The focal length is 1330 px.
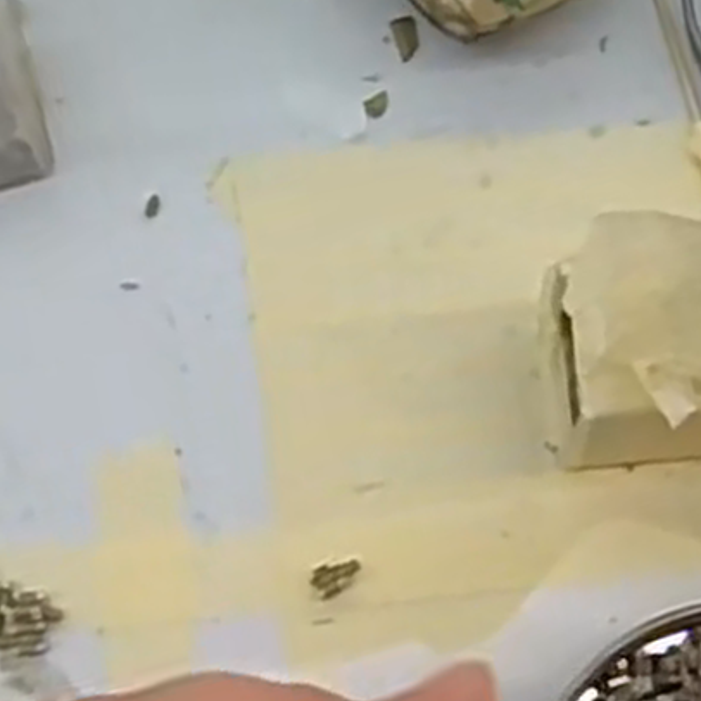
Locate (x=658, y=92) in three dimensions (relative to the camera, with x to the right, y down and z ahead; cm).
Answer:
(6.5, -5.4, 27.2)

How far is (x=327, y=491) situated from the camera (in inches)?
9.83

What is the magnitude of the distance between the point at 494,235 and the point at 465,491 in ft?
0.17

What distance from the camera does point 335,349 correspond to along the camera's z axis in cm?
25.9

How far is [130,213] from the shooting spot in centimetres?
27.1

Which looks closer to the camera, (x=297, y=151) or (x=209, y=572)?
(x=209, y=572)

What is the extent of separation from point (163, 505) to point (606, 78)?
125 millimetres

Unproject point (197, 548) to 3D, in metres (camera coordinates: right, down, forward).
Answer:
(-0.027, 0.035, 0.248)

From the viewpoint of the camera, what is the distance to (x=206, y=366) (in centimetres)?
25.9

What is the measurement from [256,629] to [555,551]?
0.06 m

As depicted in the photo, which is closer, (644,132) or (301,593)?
(301,593)

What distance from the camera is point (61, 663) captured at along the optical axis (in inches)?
9.55

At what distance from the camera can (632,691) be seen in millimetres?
229

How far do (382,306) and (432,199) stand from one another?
0.03 meters

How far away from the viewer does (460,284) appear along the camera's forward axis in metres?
0.26

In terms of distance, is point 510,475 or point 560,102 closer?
point 510,475

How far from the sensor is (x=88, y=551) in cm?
24.9

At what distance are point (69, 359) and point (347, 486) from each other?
2.31 inches

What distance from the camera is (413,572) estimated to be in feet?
0.80

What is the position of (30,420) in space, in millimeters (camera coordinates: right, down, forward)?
(-59, 12, 256)

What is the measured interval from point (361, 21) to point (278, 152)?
0.04 m
